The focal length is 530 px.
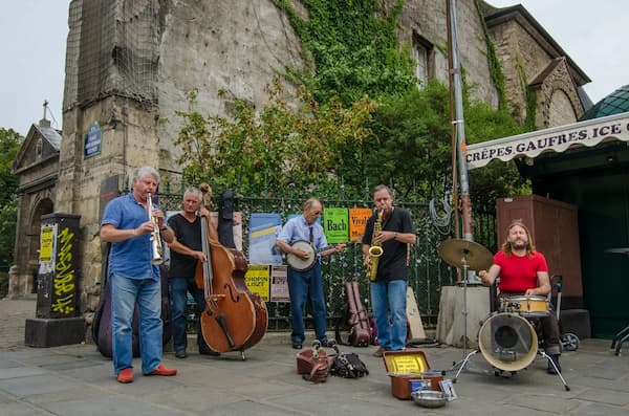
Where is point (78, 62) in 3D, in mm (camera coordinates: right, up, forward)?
(-3648, 2249, 8148)

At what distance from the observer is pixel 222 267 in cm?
564

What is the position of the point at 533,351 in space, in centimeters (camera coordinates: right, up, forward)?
(193, -127, 466)

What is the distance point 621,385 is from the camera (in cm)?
477

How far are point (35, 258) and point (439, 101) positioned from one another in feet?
67.4

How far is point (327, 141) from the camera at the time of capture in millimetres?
10281

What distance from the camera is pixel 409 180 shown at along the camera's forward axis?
1085 centimetres

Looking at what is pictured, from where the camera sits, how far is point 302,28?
13.6m

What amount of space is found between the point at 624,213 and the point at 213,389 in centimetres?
700

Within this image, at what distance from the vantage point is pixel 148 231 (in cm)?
450

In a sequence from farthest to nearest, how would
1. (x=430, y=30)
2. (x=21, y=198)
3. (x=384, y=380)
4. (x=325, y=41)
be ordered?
(x=21, y=198) > (x=430, y=30) > (x=325, y=41) > (x=384, y=380)

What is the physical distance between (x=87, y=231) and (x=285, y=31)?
795 centimetres

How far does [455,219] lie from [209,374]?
186 inches

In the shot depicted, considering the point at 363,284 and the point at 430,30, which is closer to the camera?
the point at 363,284

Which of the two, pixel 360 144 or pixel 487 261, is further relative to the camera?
pixel 360 144

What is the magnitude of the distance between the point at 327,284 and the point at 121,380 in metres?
3.98

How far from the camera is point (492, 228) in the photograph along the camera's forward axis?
9617 millimetres

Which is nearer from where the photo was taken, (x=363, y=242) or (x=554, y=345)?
(x=554, y=345)

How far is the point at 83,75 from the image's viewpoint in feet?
26.2

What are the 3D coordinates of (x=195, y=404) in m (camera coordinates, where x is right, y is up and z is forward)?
(-0.86, -1.43, 3.82)

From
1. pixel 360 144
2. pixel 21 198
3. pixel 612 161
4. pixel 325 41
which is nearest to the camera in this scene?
pixel 612 161

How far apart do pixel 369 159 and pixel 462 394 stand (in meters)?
7.29

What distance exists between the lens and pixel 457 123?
8.02 metres
